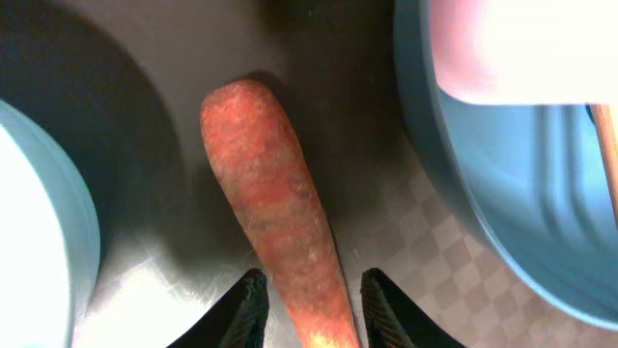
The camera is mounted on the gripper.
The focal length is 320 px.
> Where does the light blue cup at (50, 242) sit laterally compared with the fingertips?
Left 50 mm
> up or down in the cam view to aim at the light blue cup at (50, 242)
Up
